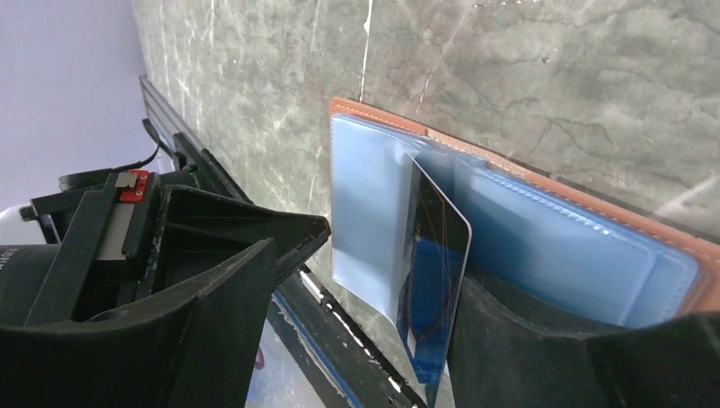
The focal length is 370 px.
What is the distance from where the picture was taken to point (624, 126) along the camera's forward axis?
0.090 m

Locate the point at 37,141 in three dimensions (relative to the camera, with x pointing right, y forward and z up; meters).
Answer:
(-0.488, 0.540, 0.090)

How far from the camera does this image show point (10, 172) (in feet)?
1.763

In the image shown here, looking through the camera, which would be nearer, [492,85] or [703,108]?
[703,108]

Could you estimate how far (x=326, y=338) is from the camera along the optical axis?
11.05 inches

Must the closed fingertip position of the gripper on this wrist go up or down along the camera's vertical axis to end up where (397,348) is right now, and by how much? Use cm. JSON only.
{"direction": "down", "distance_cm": 6.2}

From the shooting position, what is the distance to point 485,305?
85mm

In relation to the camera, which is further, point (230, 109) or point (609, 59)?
point (230, 109)

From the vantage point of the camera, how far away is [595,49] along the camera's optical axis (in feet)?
0.297

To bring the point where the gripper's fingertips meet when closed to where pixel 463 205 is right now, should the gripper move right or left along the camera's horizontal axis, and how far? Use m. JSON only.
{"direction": "right", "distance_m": 0.038}

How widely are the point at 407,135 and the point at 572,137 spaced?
0.197ft

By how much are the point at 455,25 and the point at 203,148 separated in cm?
36.2

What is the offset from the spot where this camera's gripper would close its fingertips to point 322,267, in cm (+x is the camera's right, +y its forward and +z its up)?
(-2.5, 10.2, -2.6)

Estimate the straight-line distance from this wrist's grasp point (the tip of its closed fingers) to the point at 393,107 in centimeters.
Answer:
6.0

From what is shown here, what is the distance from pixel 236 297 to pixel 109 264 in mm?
54

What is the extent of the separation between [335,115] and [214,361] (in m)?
0.119

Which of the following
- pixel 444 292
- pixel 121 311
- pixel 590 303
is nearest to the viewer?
pixel 121 311

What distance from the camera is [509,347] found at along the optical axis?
0.070 meters

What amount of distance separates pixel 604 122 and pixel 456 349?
0.076m

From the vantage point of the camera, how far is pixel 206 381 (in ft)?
0.287

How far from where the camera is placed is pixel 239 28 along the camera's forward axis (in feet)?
0.819

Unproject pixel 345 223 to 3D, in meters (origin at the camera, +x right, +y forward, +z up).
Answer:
(-0.011, 0.189, -0.011)

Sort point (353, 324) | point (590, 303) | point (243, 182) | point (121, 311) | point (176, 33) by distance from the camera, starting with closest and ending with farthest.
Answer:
point (121, 311)
point (590, 303)
point (353, 324)
point (243, 182)
point (176, 33)

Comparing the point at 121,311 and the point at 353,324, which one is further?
the point at 353,324

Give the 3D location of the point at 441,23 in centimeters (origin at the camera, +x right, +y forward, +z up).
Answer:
(2.5, 12.3, 6.0)

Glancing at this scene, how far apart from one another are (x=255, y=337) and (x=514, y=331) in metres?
0.089

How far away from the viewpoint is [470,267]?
11.2 cm
